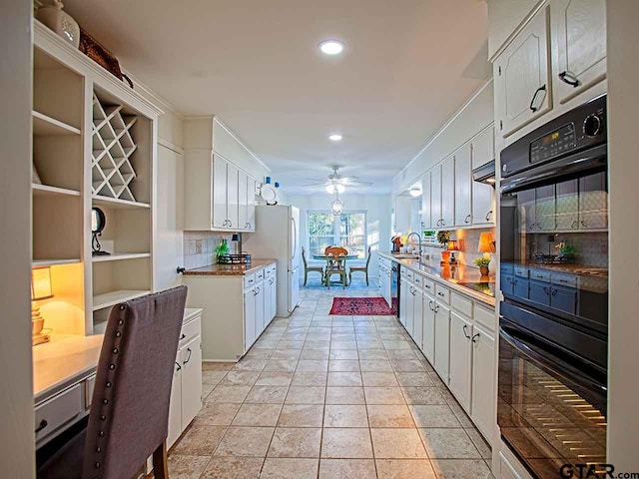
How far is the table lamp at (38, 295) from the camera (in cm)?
167.3
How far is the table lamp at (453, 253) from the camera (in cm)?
447.7
